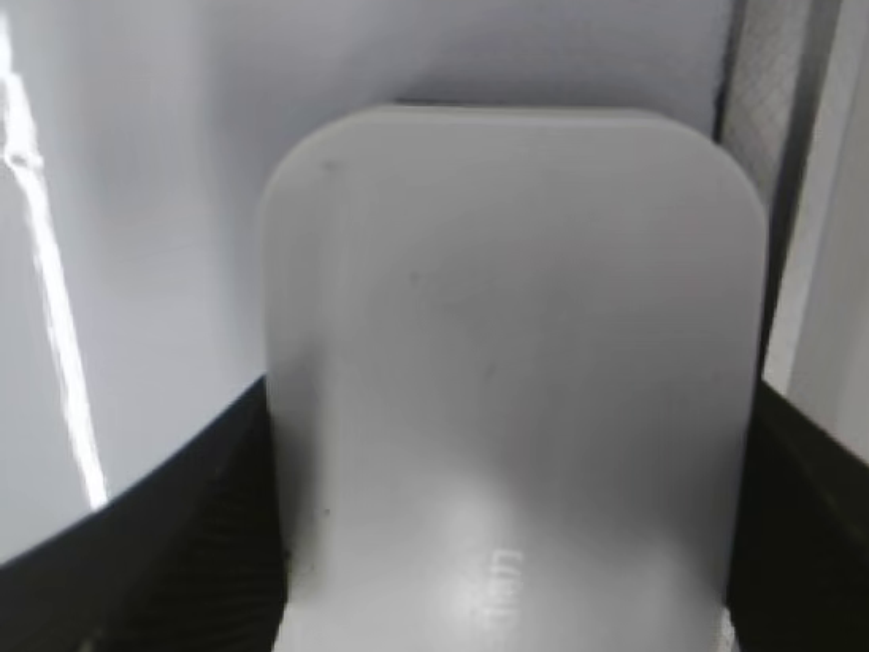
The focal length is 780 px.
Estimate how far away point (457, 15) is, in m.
0.113
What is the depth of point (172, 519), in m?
0.078
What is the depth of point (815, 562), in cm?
7.7
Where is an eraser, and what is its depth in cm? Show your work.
Location: (508, 378)
Opposite edges: (268, 383), (754, 383)
Span in the image = 754 − 268 = 486 px
Real span ≈ 6.3 cm
Depth = focal length × real span ÷ span in the image = 780 × 6.3 ÷ 486 = 10.1 cm
